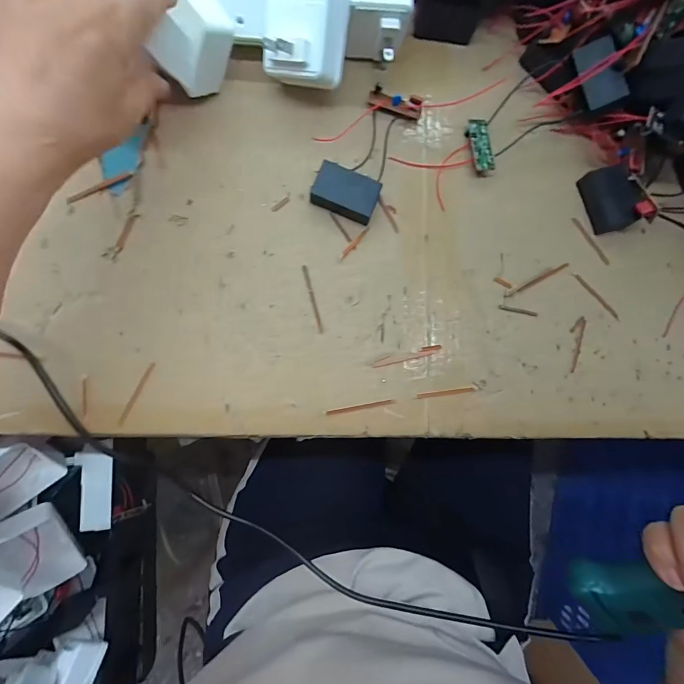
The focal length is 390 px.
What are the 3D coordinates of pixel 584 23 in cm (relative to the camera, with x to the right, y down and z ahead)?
(18.4, -24.2, 29.4)

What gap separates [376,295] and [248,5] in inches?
8.87

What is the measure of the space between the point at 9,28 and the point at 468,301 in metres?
0.300

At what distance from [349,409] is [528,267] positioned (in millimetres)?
181

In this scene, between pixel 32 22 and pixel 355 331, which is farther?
pixel 355 331

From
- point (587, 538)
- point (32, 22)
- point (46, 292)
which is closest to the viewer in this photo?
point (32, 22)

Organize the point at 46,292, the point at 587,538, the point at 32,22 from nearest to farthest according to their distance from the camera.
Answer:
the point at 32,22 → the point at 46,292 → the point at 587,538

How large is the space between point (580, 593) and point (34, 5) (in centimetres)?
43.0

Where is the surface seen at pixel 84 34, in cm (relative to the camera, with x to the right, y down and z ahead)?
(-12.3, -14.7, 18.6)

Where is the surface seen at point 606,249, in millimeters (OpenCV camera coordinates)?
(219, -77, 322)

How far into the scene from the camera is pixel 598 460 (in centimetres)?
41.3

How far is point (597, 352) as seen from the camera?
0.307 m

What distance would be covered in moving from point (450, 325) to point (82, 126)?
25.5 cm

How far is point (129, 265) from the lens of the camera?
28.1 cm

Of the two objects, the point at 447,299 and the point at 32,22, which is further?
the point at 447,299

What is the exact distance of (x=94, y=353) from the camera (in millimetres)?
270

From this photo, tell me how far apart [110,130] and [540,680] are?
1.029 m

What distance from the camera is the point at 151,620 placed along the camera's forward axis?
1.714ft

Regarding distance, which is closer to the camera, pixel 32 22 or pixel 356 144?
pixel 32 22

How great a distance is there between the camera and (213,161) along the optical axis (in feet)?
0.974

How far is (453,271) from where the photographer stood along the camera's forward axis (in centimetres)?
30.5

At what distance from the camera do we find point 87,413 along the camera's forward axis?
0.263m

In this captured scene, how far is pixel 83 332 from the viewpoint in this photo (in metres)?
0.270
